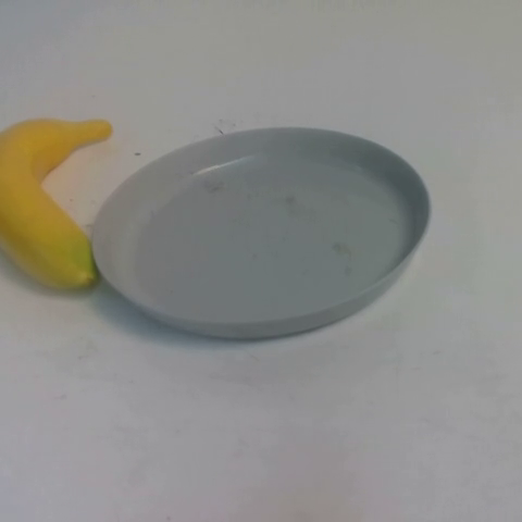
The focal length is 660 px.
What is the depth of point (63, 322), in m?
0.35
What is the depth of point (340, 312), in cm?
33.4
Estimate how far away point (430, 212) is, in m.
0.39
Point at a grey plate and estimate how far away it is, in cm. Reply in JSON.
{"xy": [261, 234], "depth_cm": 39.6}
